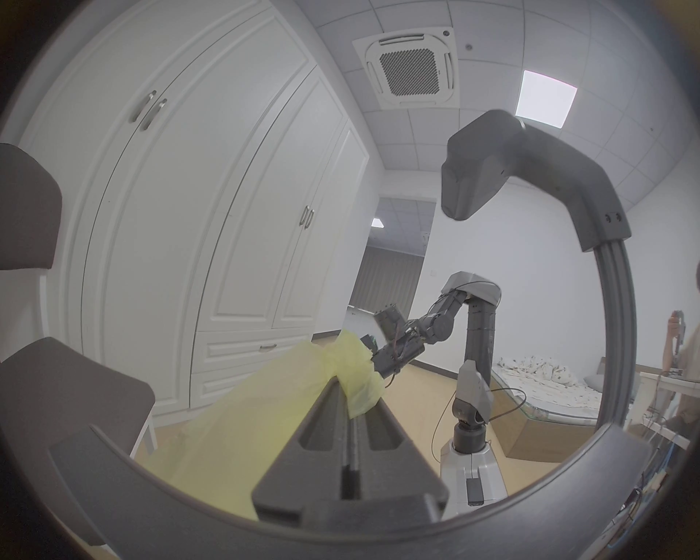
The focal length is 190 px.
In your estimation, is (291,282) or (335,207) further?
(335,207)

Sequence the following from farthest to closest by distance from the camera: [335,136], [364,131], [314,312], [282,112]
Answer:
[364,131]
[314,312]
[335,136]
[282,112]

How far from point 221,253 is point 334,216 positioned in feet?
2.411

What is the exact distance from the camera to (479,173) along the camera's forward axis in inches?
4.87

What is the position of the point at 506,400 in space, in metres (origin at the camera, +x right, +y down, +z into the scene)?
(1.339, 1.029, 1.153)

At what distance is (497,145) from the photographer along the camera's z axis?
0.111 m

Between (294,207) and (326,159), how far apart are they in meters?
0.363

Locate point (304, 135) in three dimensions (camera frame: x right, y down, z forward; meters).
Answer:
(-0.217, -0.692, 0.749)

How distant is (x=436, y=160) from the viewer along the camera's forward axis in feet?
7.878

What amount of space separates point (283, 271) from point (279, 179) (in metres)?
0.430

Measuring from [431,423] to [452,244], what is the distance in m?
2.233

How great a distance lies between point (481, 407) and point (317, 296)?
1.053 meters

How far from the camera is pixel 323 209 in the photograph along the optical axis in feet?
3.428

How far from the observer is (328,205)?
42.21 inches

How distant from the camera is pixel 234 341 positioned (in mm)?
727

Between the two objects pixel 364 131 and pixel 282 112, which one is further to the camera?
pixel 364 131

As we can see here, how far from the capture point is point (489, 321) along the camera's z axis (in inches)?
15.00

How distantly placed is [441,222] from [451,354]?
1.873 meters

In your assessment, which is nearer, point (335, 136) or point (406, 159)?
point (335, 136)

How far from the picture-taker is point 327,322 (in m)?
2.630

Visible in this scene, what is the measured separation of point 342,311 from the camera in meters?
2.962

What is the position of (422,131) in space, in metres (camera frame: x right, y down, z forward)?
(0.924, -1.932, 1.947)

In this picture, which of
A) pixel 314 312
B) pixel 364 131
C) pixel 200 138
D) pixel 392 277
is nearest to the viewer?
pixel 200 138
